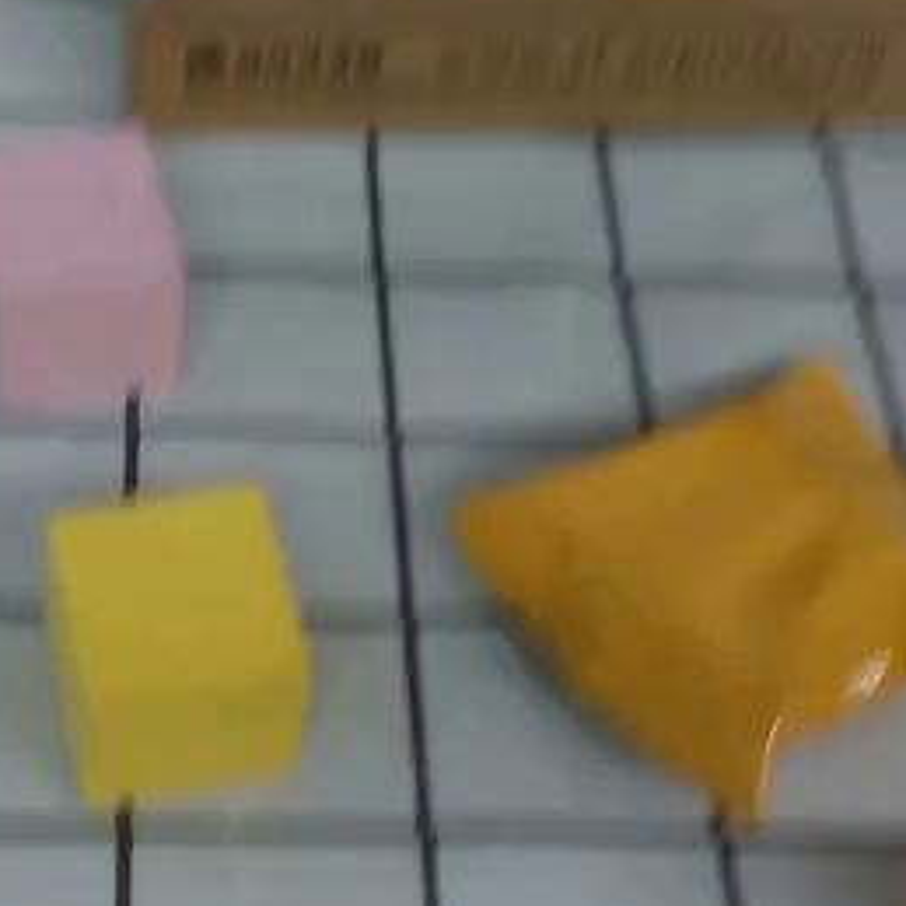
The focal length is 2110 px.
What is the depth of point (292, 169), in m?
0.433
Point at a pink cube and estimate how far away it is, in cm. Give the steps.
Pixel: (71, 232)
Opposite edges: (52, 139), (102, 403)
Apparent size = sqrt((102 - 52)^2 + (403 - 139)^2) = 269 px
Physical size: about 4.9 cm
Depth = focal length * physical size / apparent size = 2110 * 4.9 / 269 = 38.4 cm
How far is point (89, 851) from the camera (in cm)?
33.3
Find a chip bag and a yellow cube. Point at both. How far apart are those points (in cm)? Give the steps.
Chip bag: pixel (739, 578), depth: about 34.3 cm
Yellow cube: pixel (180, 648), depth: about 31.8 cm
Difference across the image: about 9.0 cm
Depth difference = 34.3 - 31.8 = 2.5 cm
Straight-line distance = sqrt(difference across the image^2 + depth difference^2) = sqrt(9.0^2 + 2.5^2) = 9.3 cm
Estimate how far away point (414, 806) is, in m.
0.343
